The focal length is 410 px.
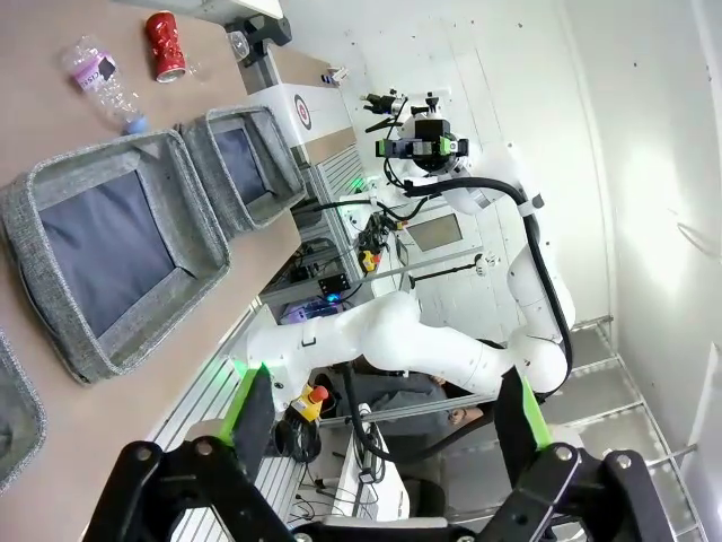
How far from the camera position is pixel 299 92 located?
1.834m

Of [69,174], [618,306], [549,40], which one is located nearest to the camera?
[69,174]

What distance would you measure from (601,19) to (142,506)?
11.070 ft

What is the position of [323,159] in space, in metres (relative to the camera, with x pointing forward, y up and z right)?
(1.952, 0.573, -0.210)

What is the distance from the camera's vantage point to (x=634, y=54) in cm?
203.0

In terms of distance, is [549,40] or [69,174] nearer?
[69,174]

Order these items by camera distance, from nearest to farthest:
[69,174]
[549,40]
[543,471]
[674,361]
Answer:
[543,471] → [69,174] → [674,361] → [549,40]

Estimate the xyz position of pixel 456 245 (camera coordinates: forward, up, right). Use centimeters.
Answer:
(329.1, 25.3, 73.8)

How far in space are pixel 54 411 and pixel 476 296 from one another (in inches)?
138.69

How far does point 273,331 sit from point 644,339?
10.763 feet

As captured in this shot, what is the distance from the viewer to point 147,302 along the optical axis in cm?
48.1

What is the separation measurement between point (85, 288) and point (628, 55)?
10.244ft

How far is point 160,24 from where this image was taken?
53.2 centimetres

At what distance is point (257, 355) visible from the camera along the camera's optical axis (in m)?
0.898

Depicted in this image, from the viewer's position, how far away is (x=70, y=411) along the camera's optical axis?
33.0 cm

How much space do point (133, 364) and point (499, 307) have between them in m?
3.567

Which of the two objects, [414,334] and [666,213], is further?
[666,213]

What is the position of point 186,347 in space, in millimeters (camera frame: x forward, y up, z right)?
(542, -101, -256)

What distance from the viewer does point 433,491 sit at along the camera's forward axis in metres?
2.552

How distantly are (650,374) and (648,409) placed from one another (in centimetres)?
30.8

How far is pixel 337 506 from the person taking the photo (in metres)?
0.938

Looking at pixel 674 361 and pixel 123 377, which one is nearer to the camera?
pixel 123 377

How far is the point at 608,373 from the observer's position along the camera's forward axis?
10.379ft
